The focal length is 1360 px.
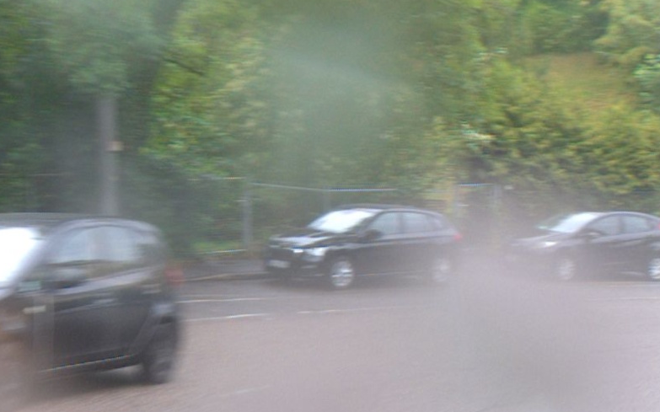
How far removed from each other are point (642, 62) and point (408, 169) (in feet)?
39.7

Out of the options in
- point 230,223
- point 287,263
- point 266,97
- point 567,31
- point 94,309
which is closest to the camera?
point 94,309

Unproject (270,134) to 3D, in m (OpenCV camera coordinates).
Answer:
(-1.45, -1.65, 32.87)

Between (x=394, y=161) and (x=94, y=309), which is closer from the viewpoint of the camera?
(x=94, y=309)

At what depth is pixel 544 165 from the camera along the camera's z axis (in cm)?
3388

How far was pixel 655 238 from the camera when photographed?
98.3 feet

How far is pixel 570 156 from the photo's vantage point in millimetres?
34275

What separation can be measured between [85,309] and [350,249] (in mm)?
14135

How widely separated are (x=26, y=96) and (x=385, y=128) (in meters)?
9.53

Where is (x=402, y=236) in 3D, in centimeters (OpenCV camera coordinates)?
(136, 56, 2617)

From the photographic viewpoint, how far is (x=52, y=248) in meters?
11.5

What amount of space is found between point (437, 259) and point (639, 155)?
1035 centimetres

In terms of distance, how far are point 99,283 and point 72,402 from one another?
1.18m

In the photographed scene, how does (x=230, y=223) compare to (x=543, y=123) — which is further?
(x=543, y=123)

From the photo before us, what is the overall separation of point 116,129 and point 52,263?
1479 cm

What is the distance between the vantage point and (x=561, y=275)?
29.1m

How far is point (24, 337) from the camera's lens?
35.4ft

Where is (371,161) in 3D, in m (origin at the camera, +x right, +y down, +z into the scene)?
(0.98, -1.03, 33.27)

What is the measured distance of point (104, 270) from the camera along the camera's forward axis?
11.7 meters

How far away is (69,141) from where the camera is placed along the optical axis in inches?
1046

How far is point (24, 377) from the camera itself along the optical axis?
10934mm

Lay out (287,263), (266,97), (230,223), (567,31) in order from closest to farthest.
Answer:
(287,263), (230,223), (266,97), (567,31)

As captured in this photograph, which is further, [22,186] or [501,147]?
[501,147]
